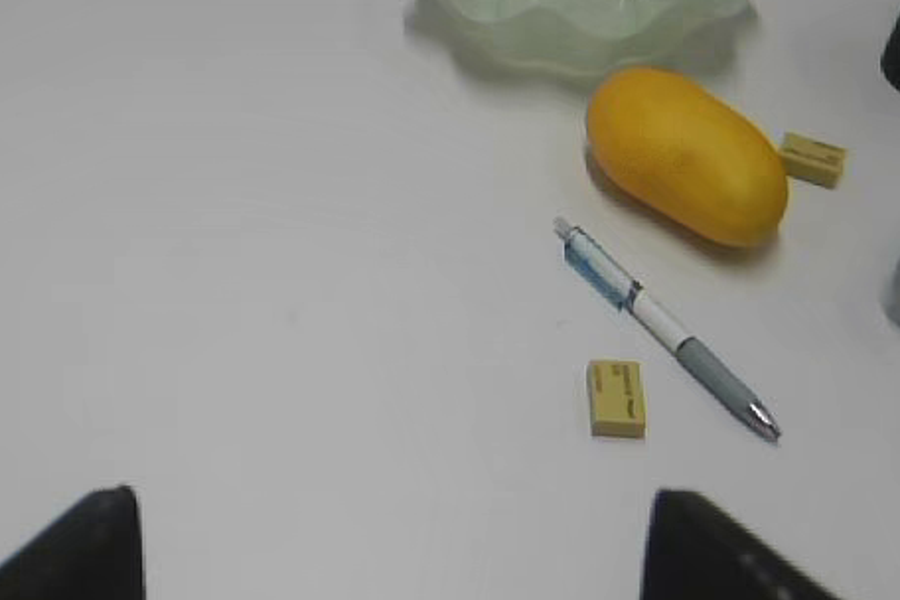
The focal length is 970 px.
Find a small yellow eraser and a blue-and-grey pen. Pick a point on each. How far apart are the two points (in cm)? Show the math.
Small yellow eraser: pixel (614, 391), depth ≈ 41.2 cm
Blue-and-grey pen: pixel (589, 259), depth ≈ 46.8 cm
Offset across the image ≈ 5.8 cm
Depth offset = 46.8 − 41.2 = 5.6 cm
Total distance = √(offset across the image² + depth offset²) = √(5.8² + 5.6²) = 8.1 cm
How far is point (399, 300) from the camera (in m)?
0.463
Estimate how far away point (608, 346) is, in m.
0.443
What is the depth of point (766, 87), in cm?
56.6
